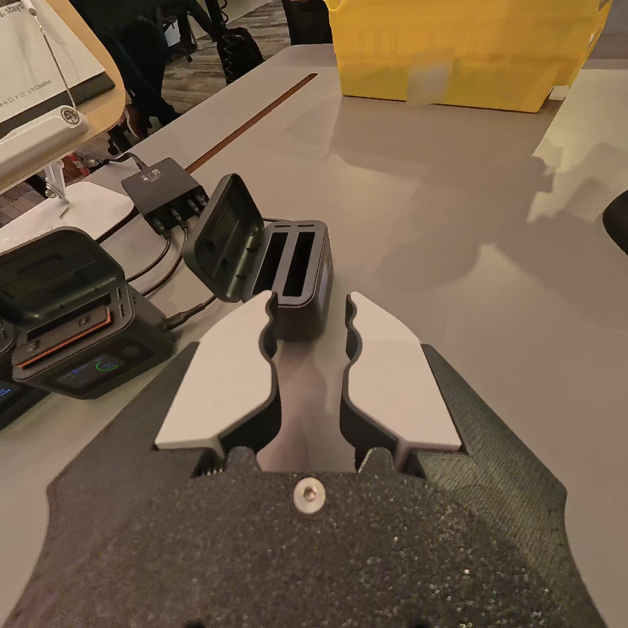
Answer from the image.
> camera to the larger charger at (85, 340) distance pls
163 mm.
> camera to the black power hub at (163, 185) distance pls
298 mm.
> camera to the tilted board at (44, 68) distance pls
217 mm.
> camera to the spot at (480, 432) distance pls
64 mm.
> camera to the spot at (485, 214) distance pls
234 mm.
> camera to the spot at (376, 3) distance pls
303 mm.
